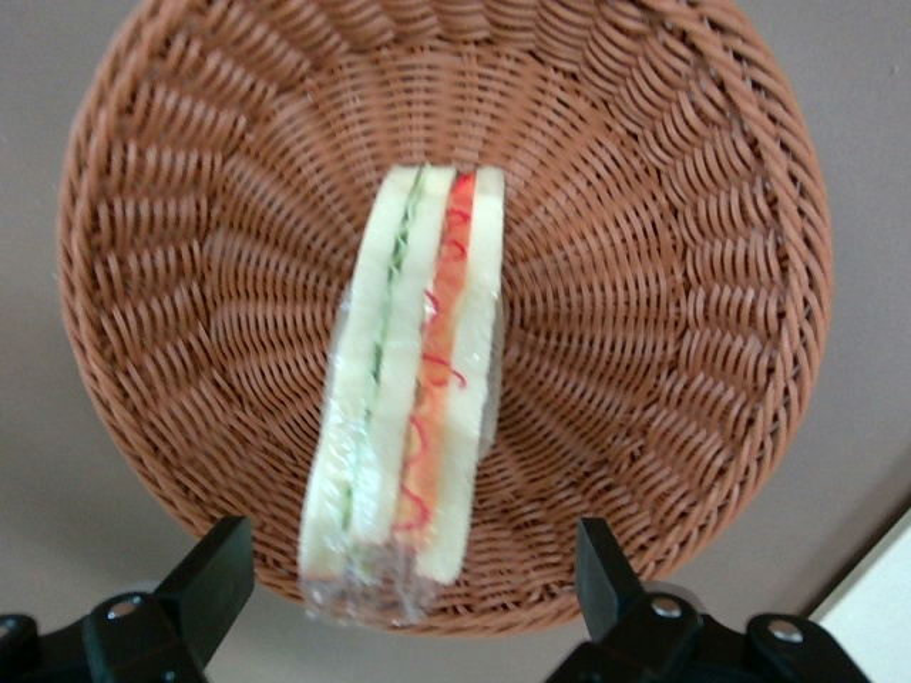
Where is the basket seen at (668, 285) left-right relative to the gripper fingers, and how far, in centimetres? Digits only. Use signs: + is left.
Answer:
-10.3
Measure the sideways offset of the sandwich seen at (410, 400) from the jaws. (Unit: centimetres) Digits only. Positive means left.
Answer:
0.3
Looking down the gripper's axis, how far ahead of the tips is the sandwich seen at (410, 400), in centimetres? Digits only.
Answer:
1.3
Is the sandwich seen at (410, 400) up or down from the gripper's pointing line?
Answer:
up
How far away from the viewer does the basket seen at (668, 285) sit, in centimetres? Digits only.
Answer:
23.7
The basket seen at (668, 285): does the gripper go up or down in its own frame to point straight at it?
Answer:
up
